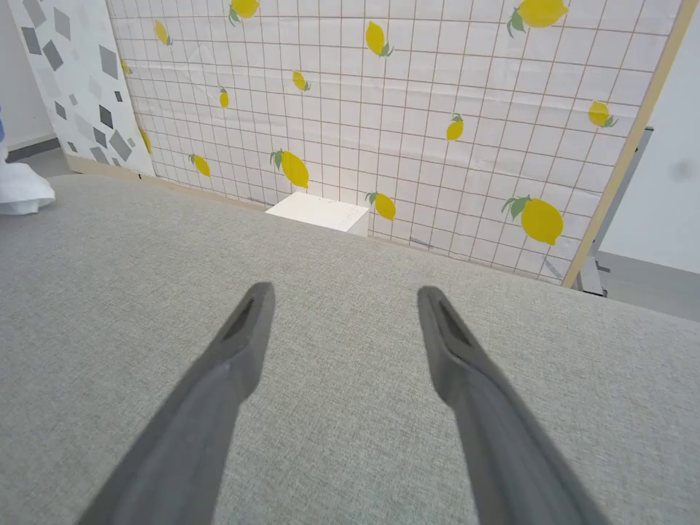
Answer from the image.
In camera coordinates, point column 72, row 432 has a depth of 176 millimetres.
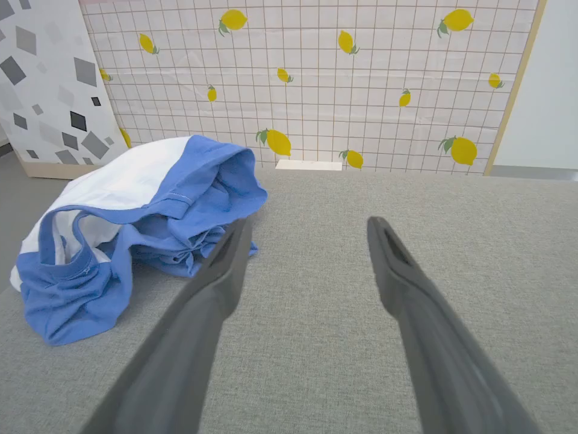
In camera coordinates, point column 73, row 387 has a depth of 219 millimetres.
